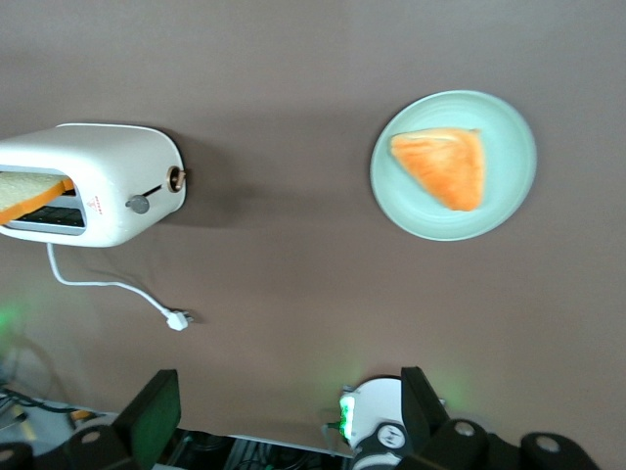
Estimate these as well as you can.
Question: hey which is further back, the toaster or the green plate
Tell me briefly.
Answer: The green plate is further away.

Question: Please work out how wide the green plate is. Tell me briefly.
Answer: Just about 20.8 cm.

